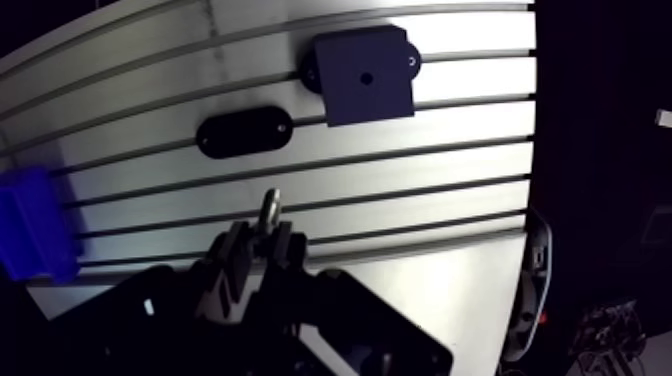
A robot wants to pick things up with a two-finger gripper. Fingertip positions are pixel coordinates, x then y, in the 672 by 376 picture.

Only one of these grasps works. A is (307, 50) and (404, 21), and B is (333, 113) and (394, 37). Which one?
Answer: A

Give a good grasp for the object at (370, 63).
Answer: [[312, 78], [412, 66]]

